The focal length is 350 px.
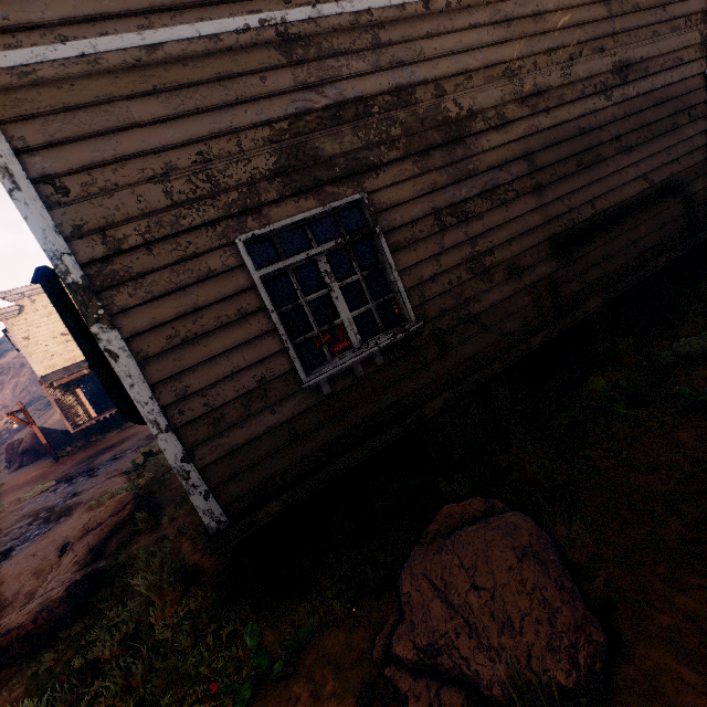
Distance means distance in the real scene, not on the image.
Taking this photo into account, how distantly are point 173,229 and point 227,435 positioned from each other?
186 cm

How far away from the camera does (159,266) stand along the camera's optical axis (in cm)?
296

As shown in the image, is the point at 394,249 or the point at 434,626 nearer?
the point at 434,626

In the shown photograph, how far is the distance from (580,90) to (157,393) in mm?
6299

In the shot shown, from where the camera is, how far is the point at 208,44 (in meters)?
3.02

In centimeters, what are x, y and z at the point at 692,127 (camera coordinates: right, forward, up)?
(544, 568, 363)

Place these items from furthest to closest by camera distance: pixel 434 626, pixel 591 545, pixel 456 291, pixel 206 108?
pixel 456 291
pixel 206 108
pixel 591 545
pixel 434 626

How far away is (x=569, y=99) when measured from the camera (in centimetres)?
463

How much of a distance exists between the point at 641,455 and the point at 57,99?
583cm

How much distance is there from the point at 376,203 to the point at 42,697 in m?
6.16

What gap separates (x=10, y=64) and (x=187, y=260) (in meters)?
1.72

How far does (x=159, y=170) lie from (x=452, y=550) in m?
3.99

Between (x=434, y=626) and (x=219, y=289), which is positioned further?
(x=219, y=289)

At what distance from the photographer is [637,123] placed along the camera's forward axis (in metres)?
5.17

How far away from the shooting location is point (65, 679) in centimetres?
354

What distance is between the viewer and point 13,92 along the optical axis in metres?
2.57

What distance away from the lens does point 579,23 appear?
4.63 m

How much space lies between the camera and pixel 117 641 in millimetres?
3963

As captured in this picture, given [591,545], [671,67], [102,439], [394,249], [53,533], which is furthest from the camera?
[102,439]

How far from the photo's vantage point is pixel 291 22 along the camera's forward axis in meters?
3.27

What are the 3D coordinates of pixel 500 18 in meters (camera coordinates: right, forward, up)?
(1.73, 4.15, 3.94)

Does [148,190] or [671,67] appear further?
[671,67]

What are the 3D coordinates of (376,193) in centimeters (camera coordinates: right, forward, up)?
(24, 369, 166)
